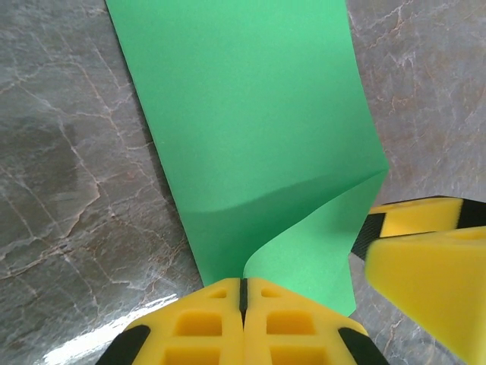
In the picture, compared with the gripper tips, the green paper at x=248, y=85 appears higher.
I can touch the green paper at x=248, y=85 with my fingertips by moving 0.002 m to the right, 0.055 m up and 0.058 m forward.
